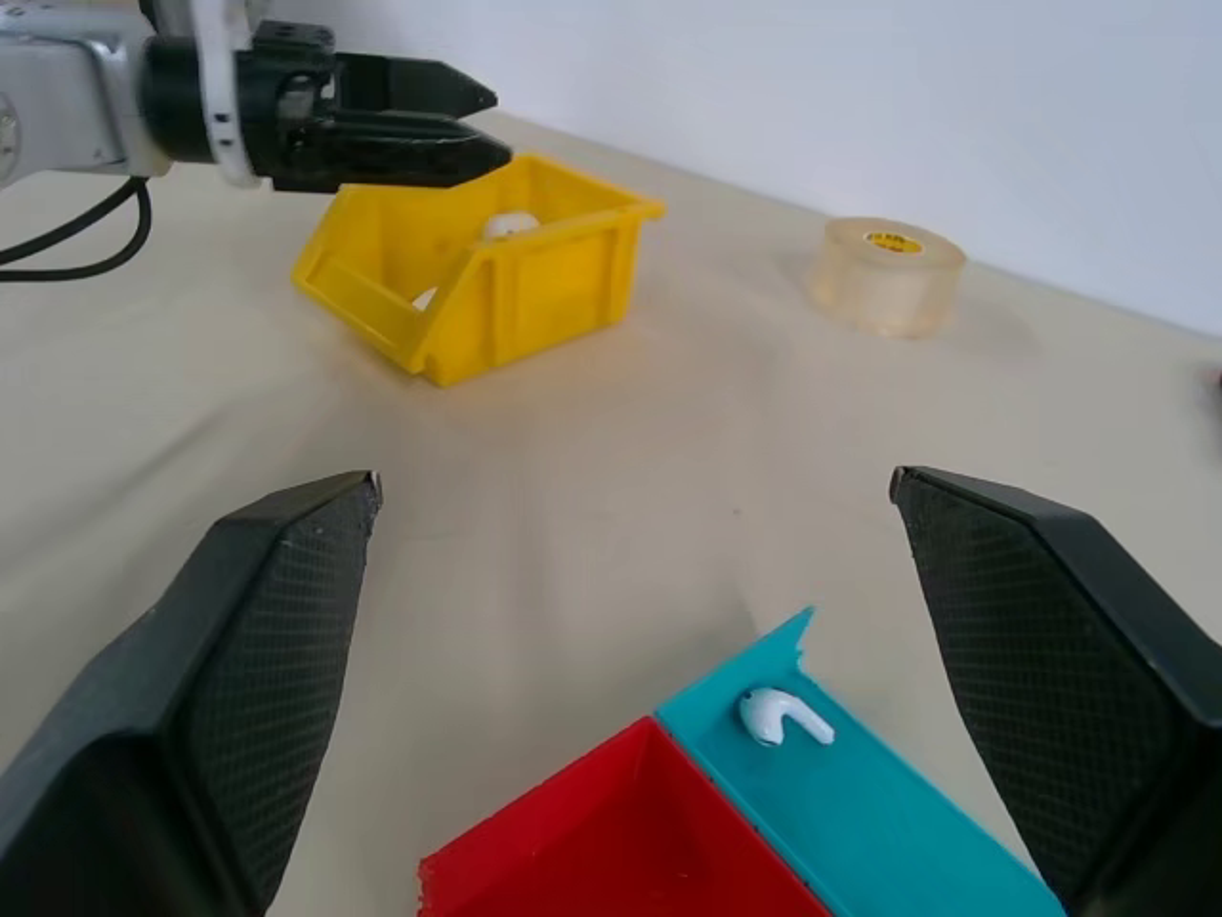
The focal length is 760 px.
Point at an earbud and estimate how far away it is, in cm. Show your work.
Location: (766, 707)
Opposite edges: (741, 717), (820, 717)
Apparent size = 820 - 741 = 79 px
Real size ≈ 2.5 cm
Distance = focal length * real size / apparent size = 760 * 2.5 / 79 = 24.1 cm
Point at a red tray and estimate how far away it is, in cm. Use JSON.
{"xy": [631, 831], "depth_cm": 20.5}
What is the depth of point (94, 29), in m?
0.267
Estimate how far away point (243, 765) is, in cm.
6.4
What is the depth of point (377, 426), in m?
0.377
